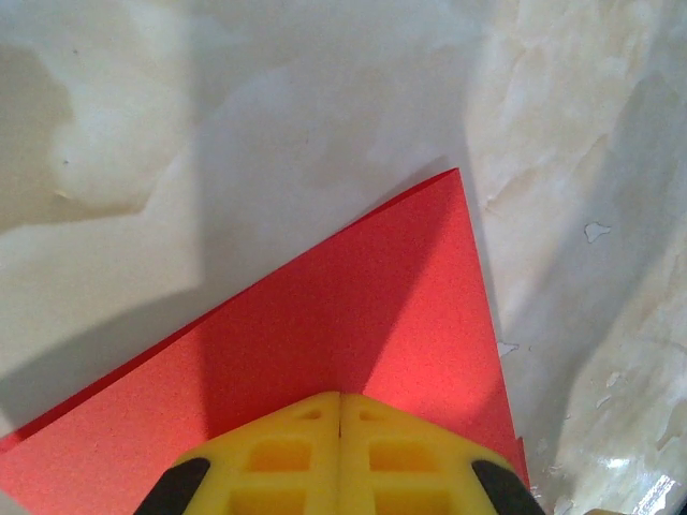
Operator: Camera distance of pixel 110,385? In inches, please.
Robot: Maybe 2.6 inches.
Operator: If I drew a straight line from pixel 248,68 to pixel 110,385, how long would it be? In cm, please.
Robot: Best guess: 5.6 centimeters.
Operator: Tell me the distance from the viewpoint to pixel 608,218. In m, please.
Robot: Roughly 0.140 meters.
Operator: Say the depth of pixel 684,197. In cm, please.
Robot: 16.9 centimeters or so.
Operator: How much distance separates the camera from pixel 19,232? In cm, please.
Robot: I'd say 5.7 centimeters.
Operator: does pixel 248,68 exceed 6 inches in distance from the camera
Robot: no
